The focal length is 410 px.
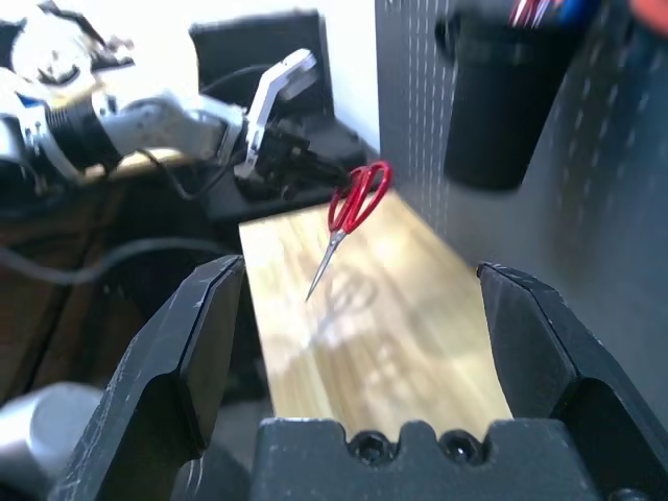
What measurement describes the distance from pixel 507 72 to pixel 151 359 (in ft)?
0.89

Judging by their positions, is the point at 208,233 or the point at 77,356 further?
the point at 77,356

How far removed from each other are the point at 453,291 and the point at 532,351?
0.44m

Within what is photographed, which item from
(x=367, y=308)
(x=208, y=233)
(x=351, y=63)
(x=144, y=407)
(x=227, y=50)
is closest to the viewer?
(x=144, y=407)

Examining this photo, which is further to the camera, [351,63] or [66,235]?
[66,235]

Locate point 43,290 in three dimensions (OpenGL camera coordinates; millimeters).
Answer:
(-1088, -149, -1607)

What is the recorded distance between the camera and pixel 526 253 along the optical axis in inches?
17.27

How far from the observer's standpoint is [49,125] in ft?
1.05

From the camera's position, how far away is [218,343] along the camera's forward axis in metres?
0.10

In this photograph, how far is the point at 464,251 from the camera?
565 mm

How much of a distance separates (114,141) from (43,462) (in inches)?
10.26

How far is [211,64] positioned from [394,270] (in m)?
1.42

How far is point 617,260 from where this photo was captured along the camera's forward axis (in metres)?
0.33

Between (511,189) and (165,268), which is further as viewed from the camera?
(165,268)

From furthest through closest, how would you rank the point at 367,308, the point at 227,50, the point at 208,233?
the point at 227,50 > the point at 208,233 > the point at 367,308

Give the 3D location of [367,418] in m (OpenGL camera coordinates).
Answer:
(0.040, -0.154, -0.387)

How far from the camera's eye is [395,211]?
27.74 inches

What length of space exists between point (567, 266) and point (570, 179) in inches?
3.27

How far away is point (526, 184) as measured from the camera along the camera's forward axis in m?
0.41

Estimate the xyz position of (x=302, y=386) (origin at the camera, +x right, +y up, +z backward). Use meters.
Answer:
(-0.023, -0.137, -0.424)

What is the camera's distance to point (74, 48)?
5.677 feet

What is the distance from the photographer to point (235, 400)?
3.635 feet

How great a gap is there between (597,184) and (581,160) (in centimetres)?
2.4
